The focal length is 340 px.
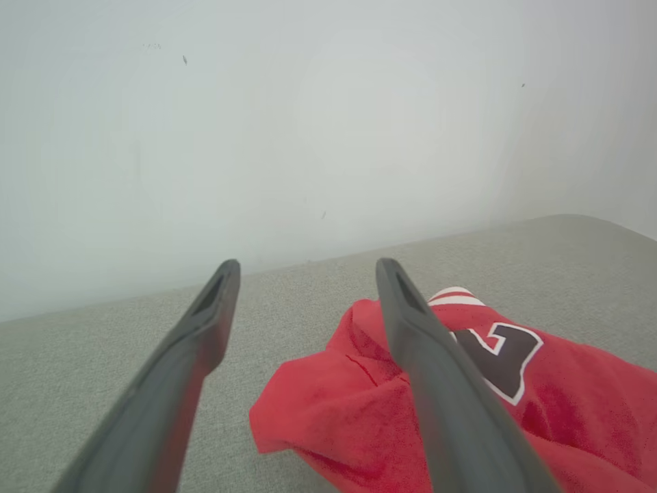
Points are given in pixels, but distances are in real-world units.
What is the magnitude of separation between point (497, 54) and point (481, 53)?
1.38 inches

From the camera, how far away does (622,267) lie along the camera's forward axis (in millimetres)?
458

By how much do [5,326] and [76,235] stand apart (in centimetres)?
16.6

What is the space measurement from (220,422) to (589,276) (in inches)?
18.18

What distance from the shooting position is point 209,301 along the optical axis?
0.089 m

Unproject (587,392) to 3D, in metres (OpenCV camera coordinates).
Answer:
(0.141, 0.079, 0.182)

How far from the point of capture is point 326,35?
485 mm

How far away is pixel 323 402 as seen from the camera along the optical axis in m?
0.167

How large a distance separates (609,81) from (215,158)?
806mm

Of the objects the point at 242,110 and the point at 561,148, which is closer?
the point at 242,110

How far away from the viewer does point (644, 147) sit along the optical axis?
2.734 ft

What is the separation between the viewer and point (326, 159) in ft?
1.842

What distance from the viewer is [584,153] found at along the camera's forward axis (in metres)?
0.768

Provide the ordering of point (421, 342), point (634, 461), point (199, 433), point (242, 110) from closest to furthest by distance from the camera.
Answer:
point (421, 342) → point (634, 461) → point (199, 433) → point (242, 110)

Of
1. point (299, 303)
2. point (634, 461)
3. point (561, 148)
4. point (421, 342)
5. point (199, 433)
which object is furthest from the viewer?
point (561, 148)

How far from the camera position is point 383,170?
608 millimetres

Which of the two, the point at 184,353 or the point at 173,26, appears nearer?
the point at 184,353

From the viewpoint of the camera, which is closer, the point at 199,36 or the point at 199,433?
the point at 199,433

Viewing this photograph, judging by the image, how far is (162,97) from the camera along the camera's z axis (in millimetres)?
441

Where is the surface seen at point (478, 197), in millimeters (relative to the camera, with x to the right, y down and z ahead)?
(308, -101, 711)

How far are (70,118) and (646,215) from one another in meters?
1.344

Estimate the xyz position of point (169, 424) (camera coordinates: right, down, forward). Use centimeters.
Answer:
(-3.1, 3.4, 6.0)

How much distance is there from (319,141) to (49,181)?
0.395 meters
